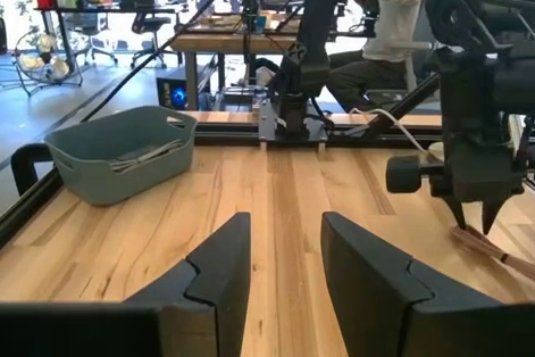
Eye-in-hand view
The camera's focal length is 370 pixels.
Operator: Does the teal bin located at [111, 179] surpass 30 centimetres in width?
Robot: No
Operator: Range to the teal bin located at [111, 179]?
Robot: Roughly 492 millimetres
